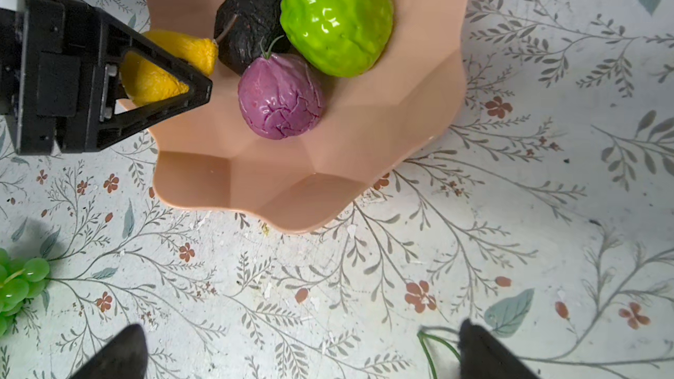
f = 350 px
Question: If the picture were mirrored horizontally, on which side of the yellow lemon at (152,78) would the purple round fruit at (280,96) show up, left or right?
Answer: left

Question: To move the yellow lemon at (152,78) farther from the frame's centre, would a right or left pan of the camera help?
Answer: right

